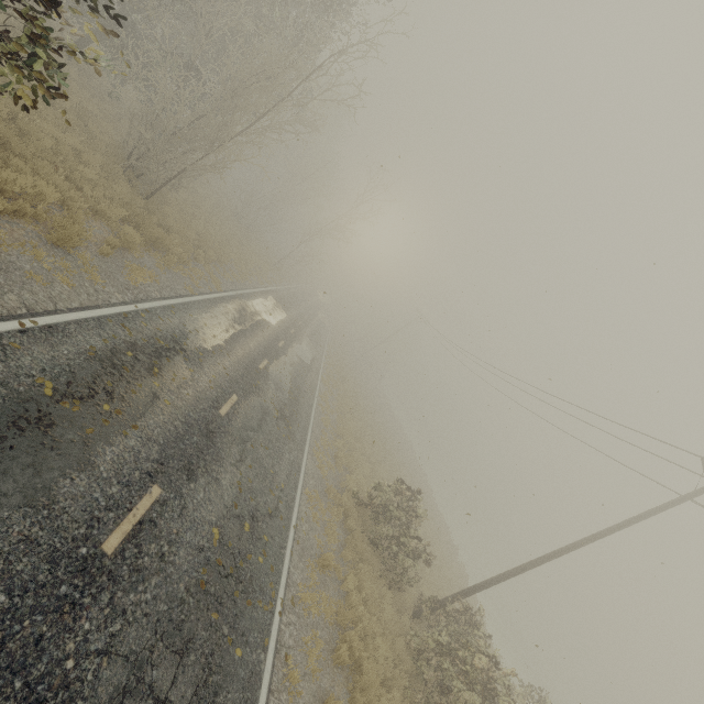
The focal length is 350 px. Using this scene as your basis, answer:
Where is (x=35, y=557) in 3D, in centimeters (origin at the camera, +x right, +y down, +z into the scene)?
(-372, 241, 414)

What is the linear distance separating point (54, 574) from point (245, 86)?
16.0m

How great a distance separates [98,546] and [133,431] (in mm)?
2223

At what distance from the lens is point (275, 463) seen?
35.8 ft

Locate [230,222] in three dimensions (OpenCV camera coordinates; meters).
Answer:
(-10.40, -11.06, 30.11)

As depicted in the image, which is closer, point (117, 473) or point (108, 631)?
point (108, 631)

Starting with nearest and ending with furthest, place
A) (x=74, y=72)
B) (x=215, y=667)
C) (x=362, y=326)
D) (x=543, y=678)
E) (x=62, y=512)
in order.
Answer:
1. (x=62, y=512)
2. (x=215, y=667)
3. (x=74, y=72)
4. (x=543, y=678)
5. (x=362, y=326)

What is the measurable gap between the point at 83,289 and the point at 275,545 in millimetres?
7557

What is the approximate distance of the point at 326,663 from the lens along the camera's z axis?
7.86 meters

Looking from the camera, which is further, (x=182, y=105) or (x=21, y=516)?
(x=182, y=105)

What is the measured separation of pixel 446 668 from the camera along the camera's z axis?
1005 cm

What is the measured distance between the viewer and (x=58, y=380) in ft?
19.4

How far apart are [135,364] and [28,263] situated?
9.34 ft

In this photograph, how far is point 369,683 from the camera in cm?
813

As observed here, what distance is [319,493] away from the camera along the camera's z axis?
42.9 feet

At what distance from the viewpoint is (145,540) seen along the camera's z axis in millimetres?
5488

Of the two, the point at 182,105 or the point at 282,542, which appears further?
the point at 182,105

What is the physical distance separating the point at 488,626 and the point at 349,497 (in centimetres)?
2205

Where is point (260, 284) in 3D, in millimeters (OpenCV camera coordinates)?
(-6862, -5054, 26297)

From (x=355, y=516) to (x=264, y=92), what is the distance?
17764 mm

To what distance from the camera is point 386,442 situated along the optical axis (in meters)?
32.7

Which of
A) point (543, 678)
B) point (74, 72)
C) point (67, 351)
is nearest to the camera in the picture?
point (67, 351)
